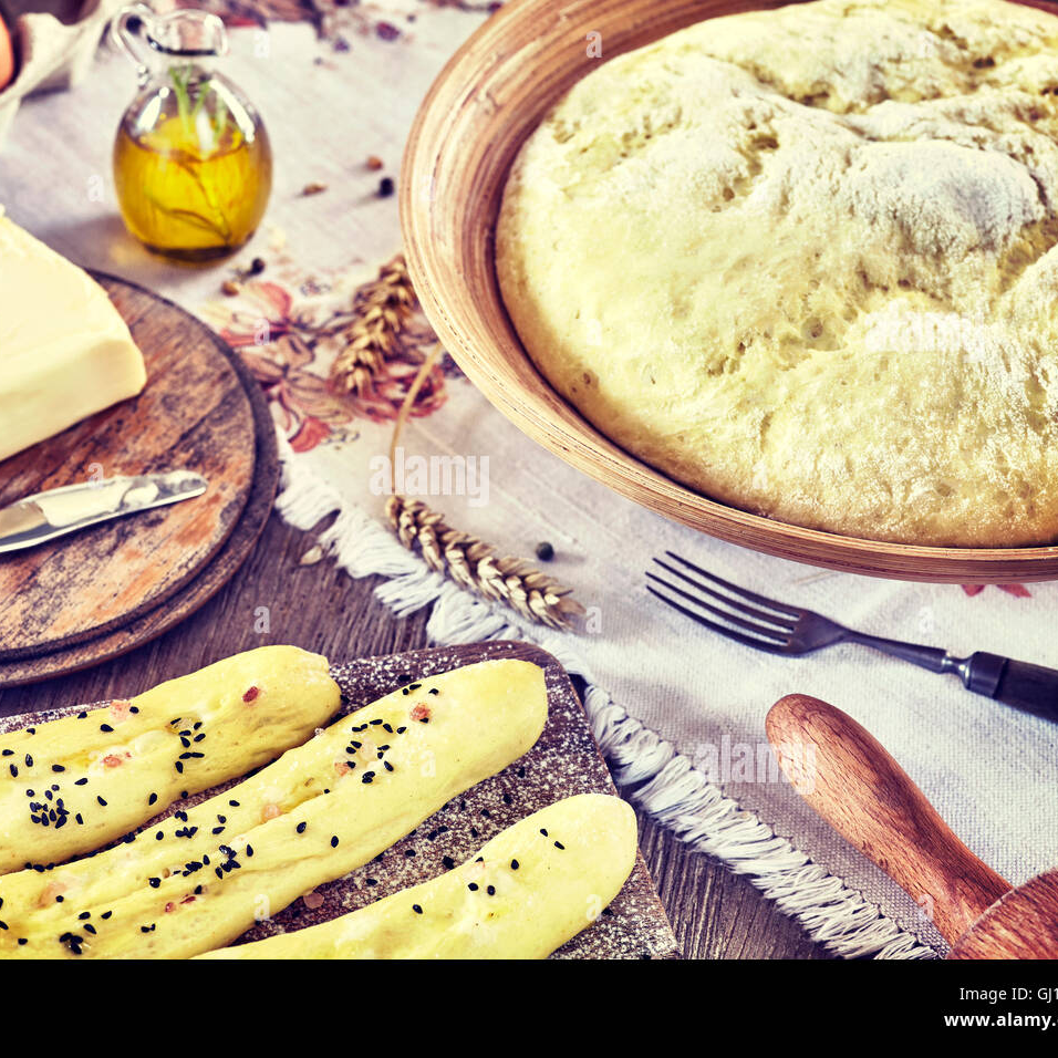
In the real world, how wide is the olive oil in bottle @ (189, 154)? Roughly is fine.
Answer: About 5 centimetres across.
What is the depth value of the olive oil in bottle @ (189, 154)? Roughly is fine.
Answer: It's roughly 59 centimetres from the lens.
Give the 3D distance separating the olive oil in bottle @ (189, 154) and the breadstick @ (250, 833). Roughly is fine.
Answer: ~25 centimetres
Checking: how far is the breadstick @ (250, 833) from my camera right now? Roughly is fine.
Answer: 45 centimetres from the camera.
